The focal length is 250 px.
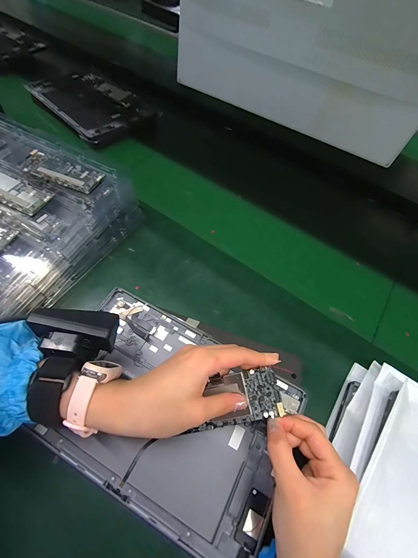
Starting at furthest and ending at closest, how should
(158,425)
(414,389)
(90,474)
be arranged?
1. (414,389)
2. (90,474)
3. (158,425)

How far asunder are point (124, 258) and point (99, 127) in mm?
338

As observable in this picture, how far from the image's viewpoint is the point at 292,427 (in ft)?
0.745

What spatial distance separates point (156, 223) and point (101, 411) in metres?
0.286

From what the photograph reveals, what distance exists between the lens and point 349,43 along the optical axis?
33.7 cm

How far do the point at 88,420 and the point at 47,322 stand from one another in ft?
0.288

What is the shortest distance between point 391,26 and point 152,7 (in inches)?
46.53

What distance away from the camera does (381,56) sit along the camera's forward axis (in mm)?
335

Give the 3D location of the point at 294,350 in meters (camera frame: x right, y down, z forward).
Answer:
(0.112, 0.093, 0.331)

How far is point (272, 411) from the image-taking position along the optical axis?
0.233m

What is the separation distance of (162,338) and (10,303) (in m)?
0.173

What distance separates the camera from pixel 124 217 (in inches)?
15.36

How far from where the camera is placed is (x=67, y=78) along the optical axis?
66.8 cm

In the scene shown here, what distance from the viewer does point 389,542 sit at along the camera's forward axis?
0.741ft

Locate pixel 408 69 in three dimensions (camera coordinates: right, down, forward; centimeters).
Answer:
(26.2, -27.5, 33.2)

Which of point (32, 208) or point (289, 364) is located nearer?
point (289, 364)

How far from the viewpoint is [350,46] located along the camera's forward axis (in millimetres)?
339

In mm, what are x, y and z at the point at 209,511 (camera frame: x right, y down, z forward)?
(1, 209, 227)

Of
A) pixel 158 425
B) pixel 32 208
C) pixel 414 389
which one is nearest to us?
pixel 158 425

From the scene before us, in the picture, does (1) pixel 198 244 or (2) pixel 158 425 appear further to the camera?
(1) pixel 198 244

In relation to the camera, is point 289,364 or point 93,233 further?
point 93,233

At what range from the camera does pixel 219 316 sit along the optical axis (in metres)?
0.345

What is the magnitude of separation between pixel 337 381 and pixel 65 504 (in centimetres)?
31.9
